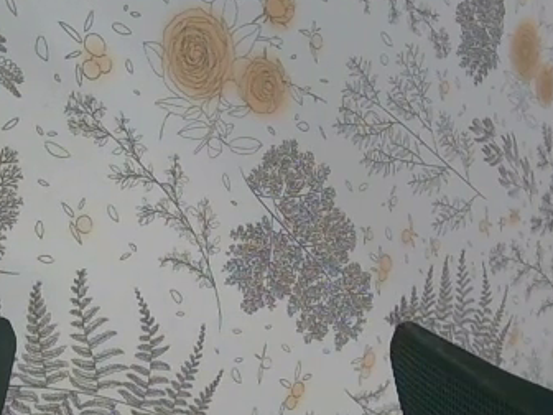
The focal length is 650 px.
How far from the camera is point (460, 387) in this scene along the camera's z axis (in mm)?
112

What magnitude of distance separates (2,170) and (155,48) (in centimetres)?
8.5

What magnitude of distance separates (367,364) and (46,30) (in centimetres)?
26.6

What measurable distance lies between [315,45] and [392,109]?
0.072 m

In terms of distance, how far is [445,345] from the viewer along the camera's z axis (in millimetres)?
127

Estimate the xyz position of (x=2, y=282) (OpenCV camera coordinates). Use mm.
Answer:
(-105, 28, 237)

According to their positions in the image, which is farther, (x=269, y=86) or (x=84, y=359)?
(x=269, y=86)

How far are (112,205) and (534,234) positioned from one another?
37.1 centimetres

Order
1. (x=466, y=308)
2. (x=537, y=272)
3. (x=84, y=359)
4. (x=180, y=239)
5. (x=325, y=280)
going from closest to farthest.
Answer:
1. (x=84, y=359)
2. (x=180, y=239)
3. (x=325, y=280)
4. (x=466, y=308)
5. (x=537, y=272)

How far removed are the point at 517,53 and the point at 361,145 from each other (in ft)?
0.572

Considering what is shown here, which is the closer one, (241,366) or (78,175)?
(78,175)

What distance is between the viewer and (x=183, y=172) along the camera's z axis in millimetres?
292

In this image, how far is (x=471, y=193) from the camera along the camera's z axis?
45.6 centimetres

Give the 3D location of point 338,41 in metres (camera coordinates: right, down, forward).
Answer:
(0.032, -0.087, 0.353)

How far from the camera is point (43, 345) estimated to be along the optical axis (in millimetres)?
250

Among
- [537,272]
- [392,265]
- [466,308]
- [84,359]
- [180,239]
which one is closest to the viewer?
[84,359]

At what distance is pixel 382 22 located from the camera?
1.234 feet

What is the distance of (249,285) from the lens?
1.064 ft

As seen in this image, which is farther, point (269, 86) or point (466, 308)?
point (466, 308)

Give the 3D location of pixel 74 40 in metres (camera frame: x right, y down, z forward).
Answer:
(-0.079, -0.066, 0.251)

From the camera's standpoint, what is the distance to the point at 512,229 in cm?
49.9

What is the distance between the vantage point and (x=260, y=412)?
13.29 inches

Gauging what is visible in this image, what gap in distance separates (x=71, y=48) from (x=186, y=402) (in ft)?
0.554
